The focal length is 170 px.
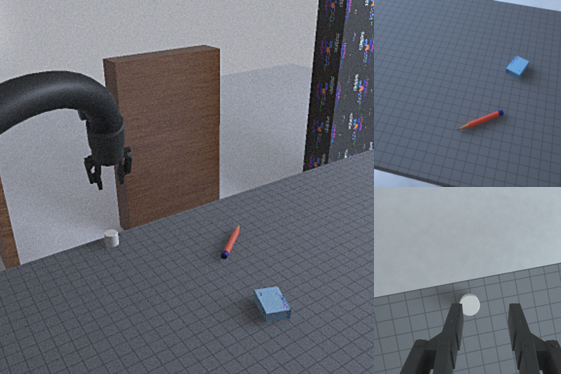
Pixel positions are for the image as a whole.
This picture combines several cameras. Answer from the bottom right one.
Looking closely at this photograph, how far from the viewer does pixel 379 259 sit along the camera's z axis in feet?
3.95

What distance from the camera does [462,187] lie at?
1.20 meters

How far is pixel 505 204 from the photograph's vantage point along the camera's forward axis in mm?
1194

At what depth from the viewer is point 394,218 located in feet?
3.94

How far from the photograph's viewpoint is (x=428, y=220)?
120.0 centimetres

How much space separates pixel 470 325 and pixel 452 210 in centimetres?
106.8

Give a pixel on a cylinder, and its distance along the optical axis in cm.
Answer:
(469, 304), 26.2 cm

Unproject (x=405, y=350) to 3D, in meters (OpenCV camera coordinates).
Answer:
(-0.101, 0.116, 0.293)

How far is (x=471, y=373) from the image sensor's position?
293 millimetres

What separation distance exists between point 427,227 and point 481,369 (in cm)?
108.3

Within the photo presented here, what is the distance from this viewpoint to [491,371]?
292 mm

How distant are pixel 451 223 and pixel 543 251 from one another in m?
0.68

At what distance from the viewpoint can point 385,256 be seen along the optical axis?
1.20 metres

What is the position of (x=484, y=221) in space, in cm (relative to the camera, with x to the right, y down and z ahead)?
(11.9, -41.0, 119.7)
